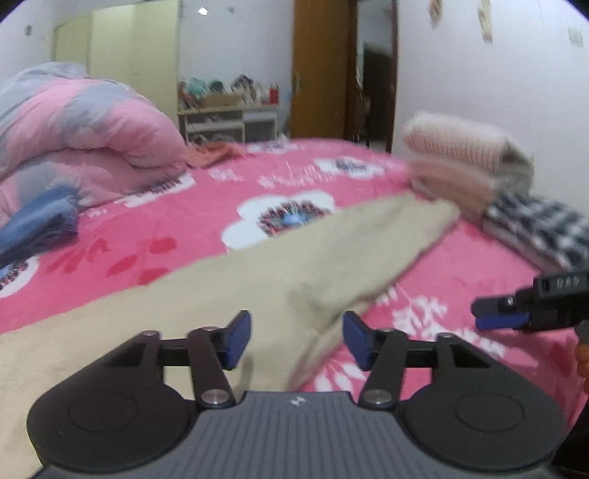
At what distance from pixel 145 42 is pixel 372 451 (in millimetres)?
2407

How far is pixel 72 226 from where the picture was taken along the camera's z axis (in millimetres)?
395

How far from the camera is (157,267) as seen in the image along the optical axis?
1.183 ft

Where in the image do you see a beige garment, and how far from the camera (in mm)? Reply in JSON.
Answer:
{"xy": [228, 291], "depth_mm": 295}

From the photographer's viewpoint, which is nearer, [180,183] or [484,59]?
[180,183]

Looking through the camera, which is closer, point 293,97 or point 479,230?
point 479,230

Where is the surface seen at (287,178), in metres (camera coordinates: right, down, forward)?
(-0.023, -0.191, 0.710)

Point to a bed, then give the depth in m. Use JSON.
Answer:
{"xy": [460, 265], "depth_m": 0.371}

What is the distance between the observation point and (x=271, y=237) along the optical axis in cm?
42.9

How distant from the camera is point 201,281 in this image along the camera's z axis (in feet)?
1.023

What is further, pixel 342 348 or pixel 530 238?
pixel 530 238

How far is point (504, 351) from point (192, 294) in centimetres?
34.8

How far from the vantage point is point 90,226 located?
47.2cm

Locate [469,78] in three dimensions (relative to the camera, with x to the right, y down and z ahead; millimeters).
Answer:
(1087, -1082, 1218)

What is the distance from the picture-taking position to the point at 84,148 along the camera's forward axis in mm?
511

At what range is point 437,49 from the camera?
1.351m

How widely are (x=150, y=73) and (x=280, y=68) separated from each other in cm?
124.9

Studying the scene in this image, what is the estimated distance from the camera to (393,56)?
177.9 centimetres

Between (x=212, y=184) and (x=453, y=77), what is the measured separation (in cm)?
172.3
